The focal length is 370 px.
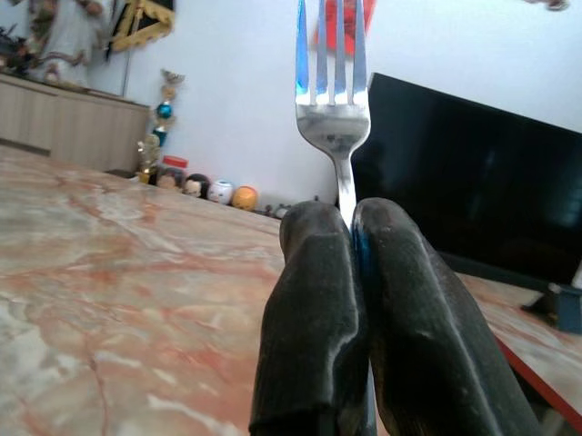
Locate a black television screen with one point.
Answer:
(473,199)

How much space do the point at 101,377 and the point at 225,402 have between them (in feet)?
0.319

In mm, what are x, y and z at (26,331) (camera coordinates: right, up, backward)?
(-224, -99, -309)

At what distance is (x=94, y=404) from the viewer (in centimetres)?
25.6

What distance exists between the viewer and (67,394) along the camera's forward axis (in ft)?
0.848

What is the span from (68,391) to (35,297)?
14.1 centimetres

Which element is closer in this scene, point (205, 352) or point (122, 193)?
point (205, 352)

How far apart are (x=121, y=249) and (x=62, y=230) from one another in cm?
9.4

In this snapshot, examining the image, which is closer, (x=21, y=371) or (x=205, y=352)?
(x=21, y=371)

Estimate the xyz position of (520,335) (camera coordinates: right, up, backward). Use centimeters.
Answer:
(38.0, -20.0, -60.7)

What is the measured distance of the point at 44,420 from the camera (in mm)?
236

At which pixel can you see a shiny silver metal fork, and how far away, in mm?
[334, 123], 121 mm

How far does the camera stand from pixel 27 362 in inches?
10.91

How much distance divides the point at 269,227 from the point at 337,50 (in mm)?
736

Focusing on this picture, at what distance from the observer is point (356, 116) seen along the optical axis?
0.395 feet

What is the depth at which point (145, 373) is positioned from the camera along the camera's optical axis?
0.297 metres

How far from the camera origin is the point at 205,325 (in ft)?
1.271

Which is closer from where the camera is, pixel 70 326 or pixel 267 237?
pixel 70 326

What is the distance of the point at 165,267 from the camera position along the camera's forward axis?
0.500 m
